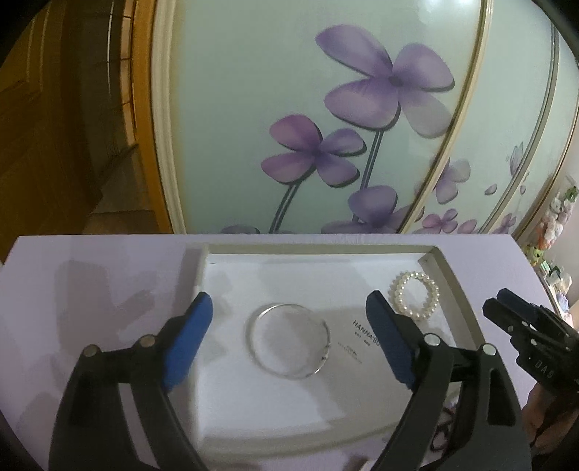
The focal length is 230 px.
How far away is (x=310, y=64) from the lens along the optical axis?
0.38 m

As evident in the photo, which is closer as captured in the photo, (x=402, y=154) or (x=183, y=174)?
(x=183, y=174)

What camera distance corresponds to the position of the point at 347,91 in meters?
0.43

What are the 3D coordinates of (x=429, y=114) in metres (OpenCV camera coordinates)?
(0.401, -0.347, 0.482)

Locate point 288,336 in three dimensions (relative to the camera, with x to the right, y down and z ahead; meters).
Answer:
(-0.001, 0.088, 0.181)

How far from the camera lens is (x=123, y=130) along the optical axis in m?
1.63

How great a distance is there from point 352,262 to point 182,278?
18.7 centimetres

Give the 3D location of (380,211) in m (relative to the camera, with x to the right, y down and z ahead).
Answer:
(0.317, -0.085, 0.738)

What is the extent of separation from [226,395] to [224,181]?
1.710 ft

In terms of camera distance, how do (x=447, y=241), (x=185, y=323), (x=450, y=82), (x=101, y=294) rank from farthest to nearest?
(x=450, y=82) > (x=447, y=241) > (x=101, y=294) > (x=185, y=323)

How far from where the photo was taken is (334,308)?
208 millimetres

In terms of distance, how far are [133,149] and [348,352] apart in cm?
278.5

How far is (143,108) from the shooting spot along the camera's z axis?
35.1cm

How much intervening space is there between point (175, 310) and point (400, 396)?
22.2cm

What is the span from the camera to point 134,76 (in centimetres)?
29.1

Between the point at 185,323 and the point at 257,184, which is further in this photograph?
the point at 257,184

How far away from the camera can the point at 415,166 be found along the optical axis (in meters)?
0.61

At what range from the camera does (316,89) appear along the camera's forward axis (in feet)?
1.40

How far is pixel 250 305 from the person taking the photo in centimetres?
19.7

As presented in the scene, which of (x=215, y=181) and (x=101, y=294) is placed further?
(x=215, y=181)

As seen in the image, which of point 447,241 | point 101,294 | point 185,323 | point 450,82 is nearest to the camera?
point 185,323

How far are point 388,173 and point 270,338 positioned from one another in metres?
0.62

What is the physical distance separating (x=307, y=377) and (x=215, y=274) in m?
0.13
